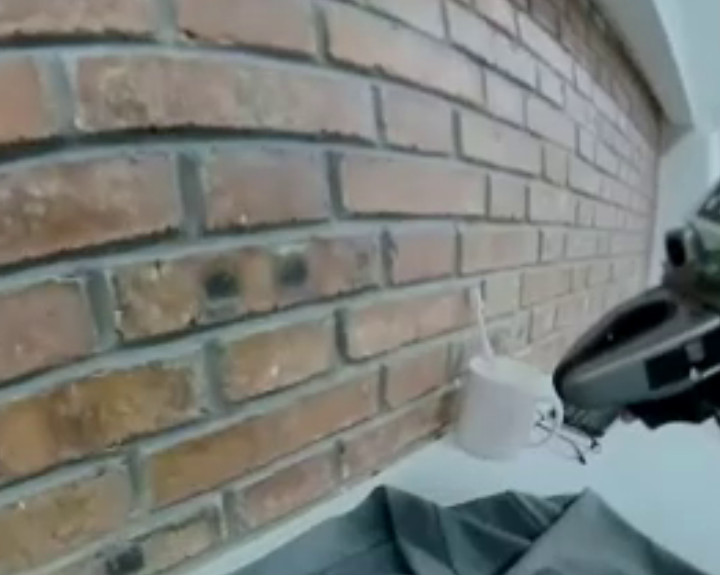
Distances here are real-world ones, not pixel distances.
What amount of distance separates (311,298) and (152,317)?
0.417ft

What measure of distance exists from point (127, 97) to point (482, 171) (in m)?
0.385

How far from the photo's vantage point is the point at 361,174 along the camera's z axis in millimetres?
352

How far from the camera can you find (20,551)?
15.0cm

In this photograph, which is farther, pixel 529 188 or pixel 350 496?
pixel 529 188

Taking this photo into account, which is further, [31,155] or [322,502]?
[322,502]

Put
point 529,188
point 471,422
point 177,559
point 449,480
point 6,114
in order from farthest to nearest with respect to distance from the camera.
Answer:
point 529,188
point 471,422
point 449,480
point 177,559
point 6,114

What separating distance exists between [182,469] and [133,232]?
15.7 cm

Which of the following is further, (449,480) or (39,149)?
(449,480)

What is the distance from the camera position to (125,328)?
0.686 ft

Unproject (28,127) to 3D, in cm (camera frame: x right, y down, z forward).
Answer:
(-15.0, -9.4, 17.0)

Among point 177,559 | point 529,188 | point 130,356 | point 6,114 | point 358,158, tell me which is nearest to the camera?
point 6,114

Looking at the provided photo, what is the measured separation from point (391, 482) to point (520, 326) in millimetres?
344

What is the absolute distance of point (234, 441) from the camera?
27.3 centimetres

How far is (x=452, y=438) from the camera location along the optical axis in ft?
1.613

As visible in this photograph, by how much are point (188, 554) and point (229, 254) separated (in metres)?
0.223

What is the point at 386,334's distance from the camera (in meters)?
0.394

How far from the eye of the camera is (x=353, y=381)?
367 mm

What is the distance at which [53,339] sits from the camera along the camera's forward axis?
0.177 m

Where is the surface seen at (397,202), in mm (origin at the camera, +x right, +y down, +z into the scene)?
(32, -72, 388)

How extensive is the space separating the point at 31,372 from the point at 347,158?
0.269m

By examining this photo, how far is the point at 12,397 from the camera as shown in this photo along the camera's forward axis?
0.157 meters

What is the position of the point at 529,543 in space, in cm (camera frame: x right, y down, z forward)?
(15.1, 18.8, 30.7)
